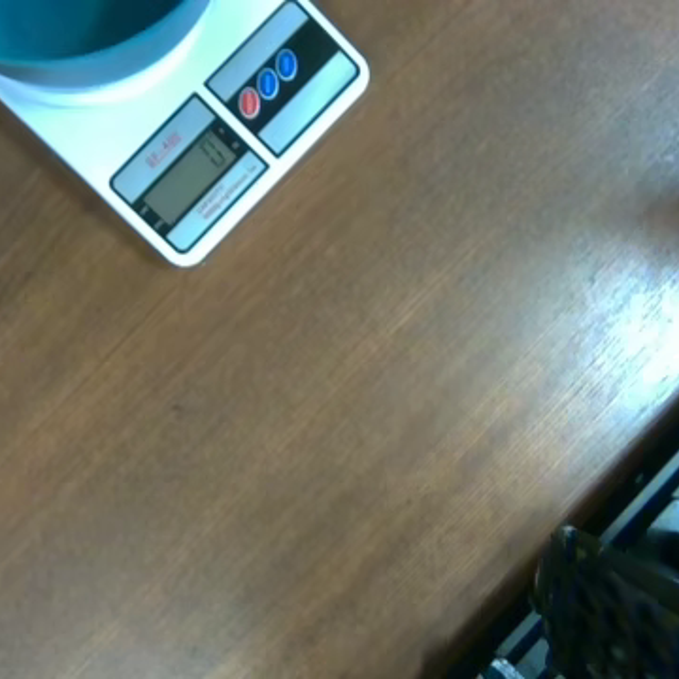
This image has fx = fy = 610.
Gripper needs to face the white scale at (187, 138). What's the shift across and up/down in inches? Answer in a sentence. -> You'd go 1.7 inches left and 1.0 inches up.
If the gripper moves 20 inches in the direction it points, is it still short of the white scale, or not? -> nope
